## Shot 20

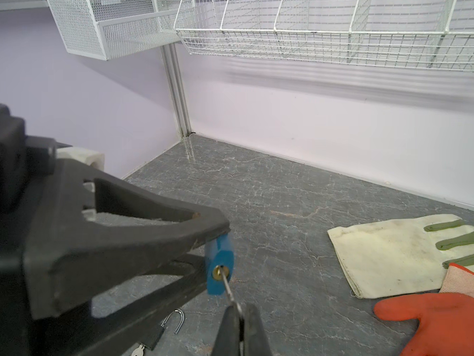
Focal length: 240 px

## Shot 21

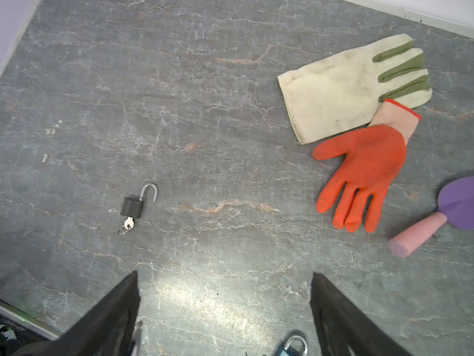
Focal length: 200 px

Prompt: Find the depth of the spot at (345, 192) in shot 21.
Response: ~33 cm

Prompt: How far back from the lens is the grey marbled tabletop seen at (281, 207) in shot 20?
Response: ~52 cm

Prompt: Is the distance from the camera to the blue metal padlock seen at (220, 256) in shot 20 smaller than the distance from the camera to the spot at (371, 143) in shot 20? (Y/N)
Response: Y

